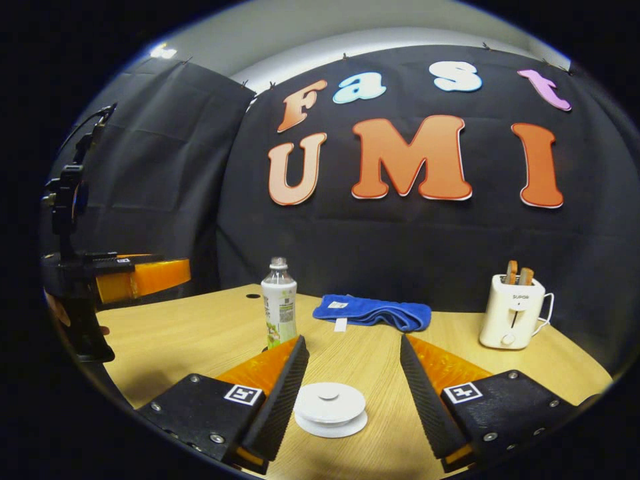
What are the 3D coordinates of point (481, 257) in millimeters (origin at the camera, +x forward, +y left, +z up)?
(441, -424, -49)

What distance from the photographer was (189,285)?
36.77 inches

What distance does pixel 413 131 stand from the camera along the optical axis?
1.738ft

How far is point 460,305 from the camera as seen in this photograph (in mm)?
490

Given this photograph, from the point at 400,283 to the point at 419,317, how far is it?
159 mm

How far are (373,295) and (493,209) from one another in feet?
1.516

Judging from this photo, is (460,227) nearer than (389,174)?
Yes

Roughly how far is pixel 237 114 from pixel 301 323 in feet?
4.762

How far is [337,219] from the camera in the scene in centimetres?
68.6

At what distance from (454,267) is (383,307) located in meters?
0.235

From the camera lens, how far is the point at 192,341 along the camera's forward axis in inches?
14.27

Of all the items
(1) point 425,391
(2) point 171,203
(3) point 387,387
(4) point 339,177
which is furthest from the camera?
(2) point 171,203

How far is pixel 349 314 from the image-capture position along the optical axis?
0.539 metres

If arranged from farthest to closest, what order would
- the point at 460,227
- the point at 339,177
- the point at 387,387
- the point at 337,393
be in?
the point at 339,177 → the point at 460,227 → the point at 387,387 → the point at 337,393

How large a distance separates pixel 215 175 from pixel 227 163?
0.404 ft

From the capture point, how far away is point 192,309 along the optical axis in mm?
558

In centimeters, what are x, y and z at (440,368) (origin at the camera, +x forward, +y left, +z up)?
(7.8, -6.0, -7.7)

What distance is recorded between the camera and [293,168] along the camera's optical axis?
0.814m

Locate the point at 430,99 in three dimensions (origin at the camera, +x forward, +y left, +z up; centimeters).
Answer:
(48.9, -34.2, 54.6)

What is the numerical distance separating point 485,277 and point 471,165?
357 mm

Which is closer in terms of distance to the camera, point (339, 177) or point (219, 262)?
point (339, 177)

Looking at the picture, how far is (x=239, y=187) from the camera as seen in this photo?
102.0cm

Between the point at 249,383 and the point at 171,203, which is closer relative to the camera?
the point at 249,383
